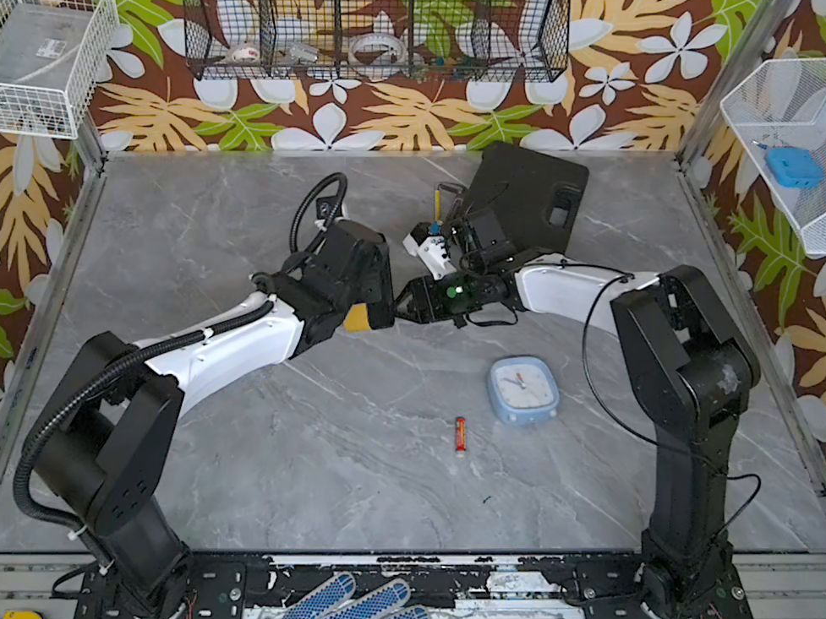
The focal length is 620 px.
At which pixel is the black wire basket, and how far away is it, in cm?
(267, 12), 98.4 cm
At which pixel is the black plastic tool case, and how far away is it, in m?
(520, 198), 1.085 m
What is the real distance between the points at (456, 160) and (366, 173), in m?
0.184
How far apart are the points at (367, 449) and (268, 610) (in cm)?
22.8
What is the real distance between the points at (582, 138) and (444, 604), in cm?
87.1
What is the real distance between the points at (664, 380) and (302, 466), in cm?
51.8
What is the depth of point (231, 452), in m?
0.871
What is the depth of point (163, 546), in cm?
62.4
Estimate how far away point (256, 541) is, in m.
0.799
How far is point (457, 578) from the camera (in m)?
0.772
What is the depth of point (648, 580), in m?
0.677
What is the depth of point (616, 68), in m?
1.112
